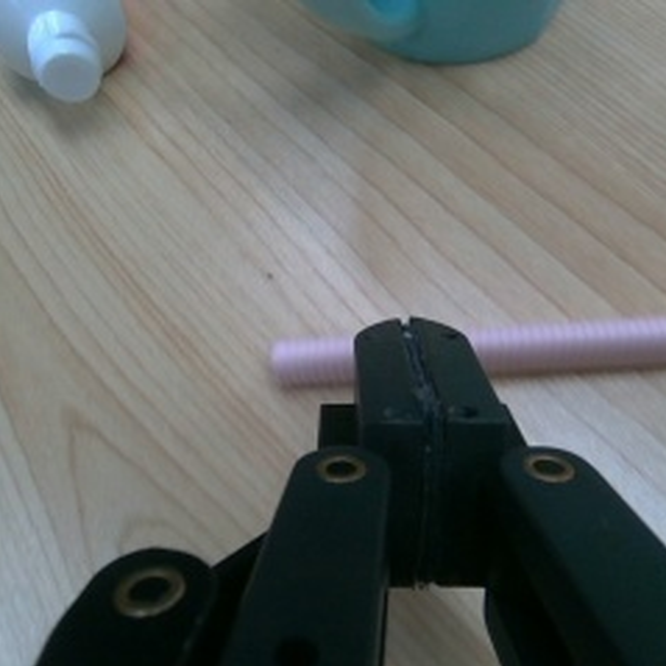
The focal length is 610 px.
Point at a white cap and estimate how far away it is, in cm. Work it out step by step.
Position in the image: (65, 51)
Edges: (32, 57), (98, 57)
Apparent size = 98 - 32 = 66 px
Physical size: about 1.7 cm
Distance = focal length * physical size / apparent size = 610 * 1.7 / 66 = 15.7 cm
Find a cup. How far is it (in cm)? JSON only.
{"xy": [433, 32], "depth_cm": 16.1}
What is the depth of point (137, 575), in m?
0.057
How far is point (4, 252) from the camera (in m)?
0.165
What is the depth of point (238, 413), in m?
0.136
